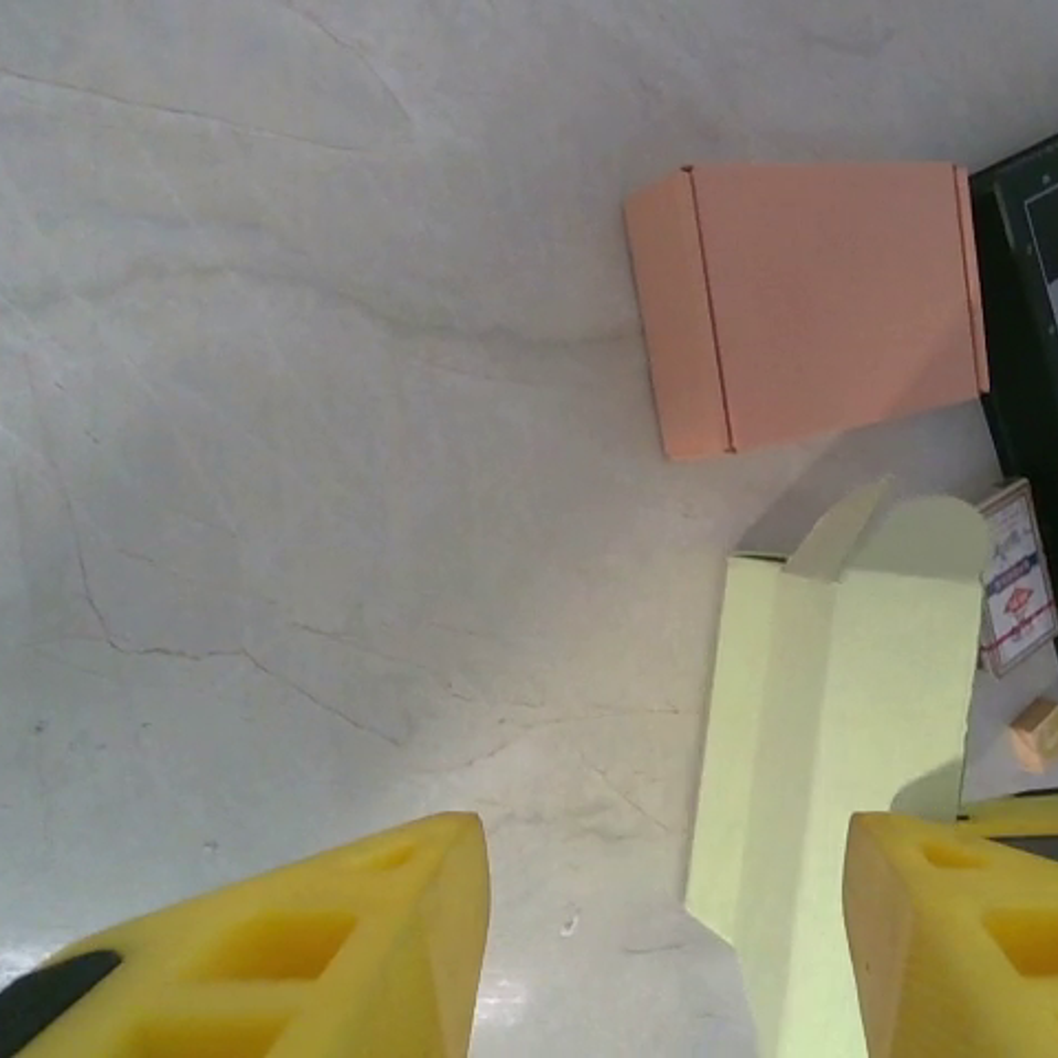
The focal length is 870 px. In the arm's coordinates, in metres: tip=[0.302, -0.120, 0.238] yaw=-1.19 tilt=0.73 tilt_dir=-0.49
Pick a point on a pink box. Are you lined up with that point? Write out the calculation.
Pink box: at (816, 298)
Where the gripper would land if lowered vertically: (271, 639)
Gap right in the image ≈ 0.186 m
Gap up in the image ≈ 0.123 m
Image right, in the arm's axes = (cos(yaw), sin(yaw)) = (cos(-1.19), sin(-1.19)) = (0.372, -0.928)
Image up, in the arm's axes = (-sin(yaw), cos(yaw)) = (0.928, 0.372)
Move = gap right × image right + gap up × image up = 0.186 × (0.372, -0.928) + 0.123 × (0.928, 0.372) = (0.183, -0.127) m
New position = tip + move = (0.302, -0.120) + (0.183, -0.127) = (0.485, -0.247) m
Length of the move = √(0.183² + (-0.127)²) = 0.223 m
Lined up (within 0.02 m)? 0.223 ≥ 0.02, so no
